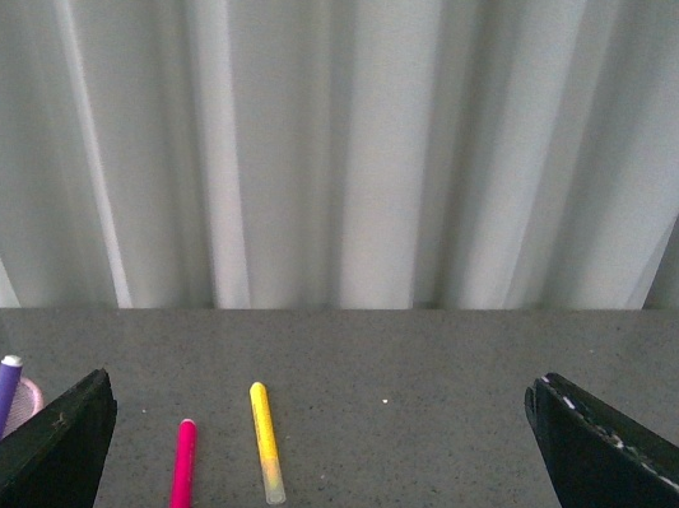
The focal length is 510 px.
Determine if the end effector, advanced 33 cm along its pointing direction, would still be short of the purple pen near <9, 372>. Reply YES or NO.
NO
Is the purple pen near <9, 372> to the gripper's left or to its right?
left
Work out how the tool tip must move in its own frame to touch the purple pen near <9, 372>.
18.1 cm left, then 15.3 cm down, then 17.8 cm forward
